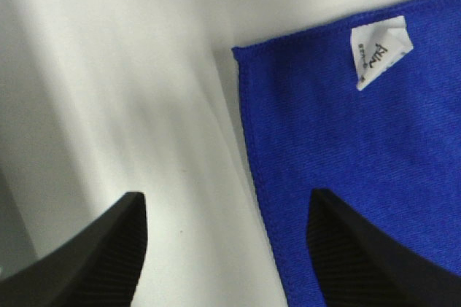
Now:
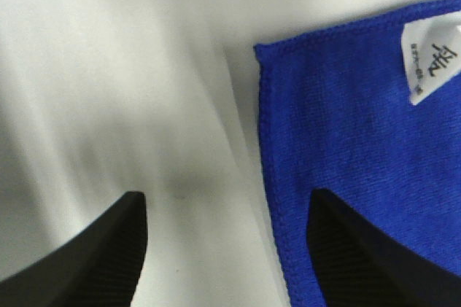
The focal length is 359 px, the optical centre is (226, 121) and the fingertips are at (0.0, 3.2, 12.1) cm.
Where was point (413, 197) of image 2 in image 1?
[370, 167]
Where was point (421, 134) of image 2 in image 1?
[373, 116]
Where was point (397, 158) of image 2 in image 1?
[354, 135]
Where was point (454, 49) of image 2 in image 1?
[385, 46]
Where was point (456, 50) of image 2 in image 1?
[387, 47]
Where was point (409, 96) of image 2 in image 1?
[356, 84]
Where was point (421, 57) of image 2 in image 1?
[367, 54]
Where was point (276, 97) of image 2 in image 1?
[253, 88]
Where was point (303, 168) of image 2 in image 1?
[279, 144]
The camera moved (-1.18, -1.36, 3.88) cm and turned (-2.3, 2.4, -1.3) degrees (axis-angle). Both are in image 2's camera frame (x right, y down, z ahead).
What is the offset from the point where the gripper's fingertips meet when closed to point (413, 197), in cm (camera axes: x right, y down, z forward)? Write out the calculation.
In image 1: (370, 167)
Lens distortion: small
Corrected for the turn = (370, 167) rotated by (2.3, -2.4, 1.3) degrees = (351, 155)
Disparity in x = 351 − 413 = -62 px
Pixels from centre = 351 − 226 = 125 px
Depth = (focal length × move right − pixels from centre × move ahead) ÷ disparity = (359 × (-1.18) − 125 × 3.88) ÷ (-62) = (-423.62 − 485) ÷ (-62) = -908.62 ÷ (-62) = 14.7 cm
Right of the camera = (x − centre x) × depth ÷ focal length = (413 − 226) × 14.7 ÷ 359 = 7.7 cm
Down from the camera = (y − centre y) × depth ÷ focal length = (197 − 121) × 14.7 ÷ 359 = 3.1 cm
From the fingertips = (right, down, depth) − fingertips = (7.7, 3.1, 14.7) − (0.0, 3.2, 12.1) = (7.7, -0.1, 2.6) cm
Between the fingers? no
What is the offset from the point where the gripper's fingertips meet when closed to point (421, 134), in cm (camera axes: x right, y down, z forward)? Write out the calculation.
In image 1: (373, 116)
Lens distortion: small
Corrected for the turn = (373, 116) rotated by (2.3, -2.4, 1.3) degrees = (356, 105)
Disparity in x = 356 − 421 = -65 px
Pixels from centre = 356 − 226 = 130 px
Depth = (focal length × move right − pixels from centre × move ahead) ÷ disparity = (359 × (-1.18) − 130 × 3.88) ÷ (-65) = (-423.62 − 504.4) ÷ (-65) = -928.02 ÷ (-65) = 14.3 cm
Right of the camera = (x − centre x) × depth ÷ focal length = (421 − 226) × 14.3 ÷ 359 = 7.8 cm
Down from the camera = (y − centre y) × depth ÷ focal length = (134 − 121) × 14.3 ÷ 359 = 0.5 cm
From the fingertips = (right, down, depth) − fingertips = (7.8, 0.5, 14.3) − (0.0, 3.2, 12.1) = (7.8, -2.7, 2.2) cm
Between the fingers? no
